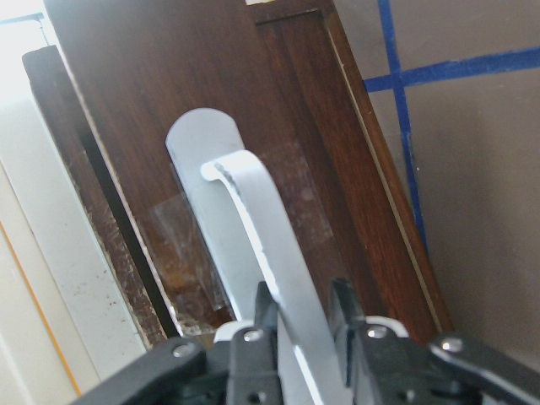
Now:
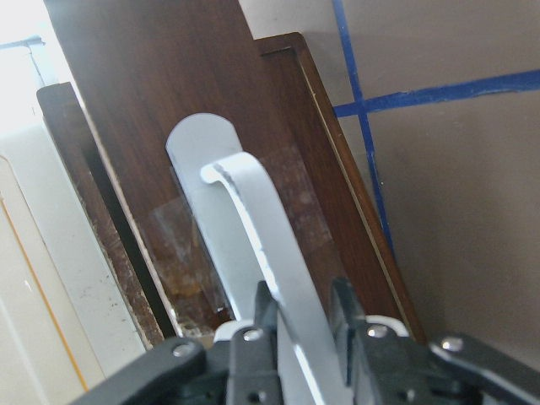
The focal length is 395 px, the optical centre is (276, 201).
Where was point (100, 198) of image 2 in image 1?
[96, 182]
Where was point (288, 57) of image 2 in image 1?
[313, 21]
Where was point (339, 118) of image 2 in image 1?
[370, 93]
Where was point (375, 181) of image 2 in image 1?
[410, 166]
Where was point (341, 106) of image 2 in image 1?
[373, 79]
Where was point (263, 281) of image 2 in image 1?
moved
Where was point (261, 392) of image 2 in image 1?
on the gripper
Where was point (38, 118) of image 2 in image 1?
[24, 87]
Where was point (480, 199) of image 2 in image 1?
out of view
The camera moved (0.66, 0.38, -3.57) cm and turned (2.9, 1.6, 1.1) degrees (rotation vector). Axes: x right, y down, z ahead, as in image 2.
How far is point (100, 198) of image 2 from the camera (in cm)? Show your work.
Match in image 1: (96, 182)
Lens distortion: small
With the camera's turn undone = (96, 182) rotated by (-2.9, -1.6, -1.1) degrees = (83, 205)
Disparity in x = 83 - 100 = -17 px
Pixels from centre = 83 - 276 = -193 px
Depth = (focal length * move right - pixels from centre * move ahead) / disparity = (395 * 0.66 - (-193) * (-3.57)) / (-17) = (260.7 - 689.01) / (-17) = -428.31 / (-17) = 25.2 cm
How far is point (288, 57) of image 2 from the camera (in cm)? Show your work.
Match in image 1: (313, 21)
Lens distortion: small
With the camera's turn undone = (313, 21) rotated by (-2.9, -1.6, -1.1) degrees = (298, 44)
Disparity in y = 44 - 57 = -13 px
Pixels from centre = 44 - 201 = -157 px
Depth = (focal length * move down - pixels from centre * move ahead) / disparity = (395 * 0.38 - (-157) * (-3.57)) / (-13) = (150.1 - 560.49) / (-13) = -410.39 / (-13) = 31.6 cm
